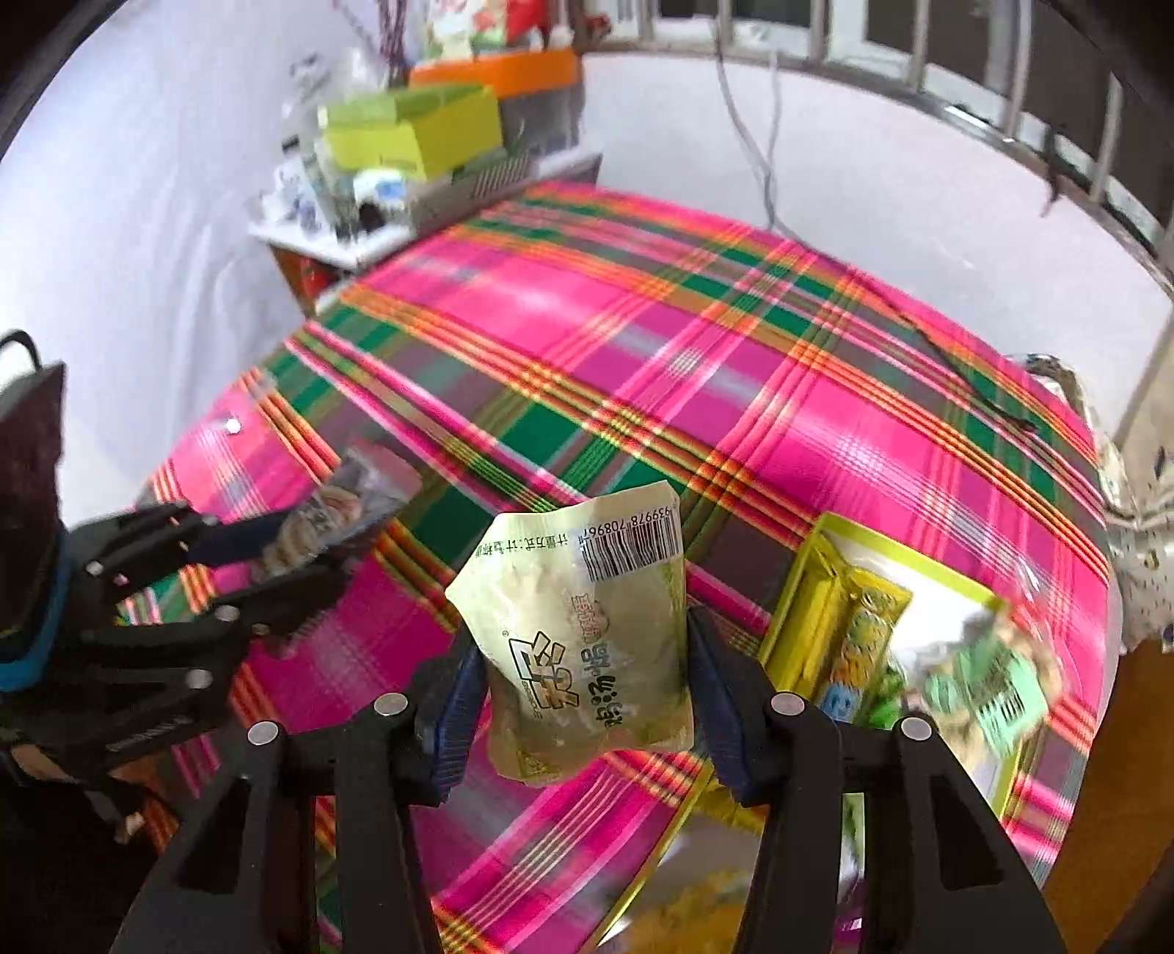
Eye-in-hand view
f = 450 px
Between saying the yellow box at column 815, row 587 is on the photo's right and saying it is on the photo's left, which is the mistake, the first or the second?
(A) the first (B) the second
B
Taking max over x of the image's centre point and the yellow box at column 815, row 587, which would be picked, the object or the centre?
(A) the object (B) the centre
A
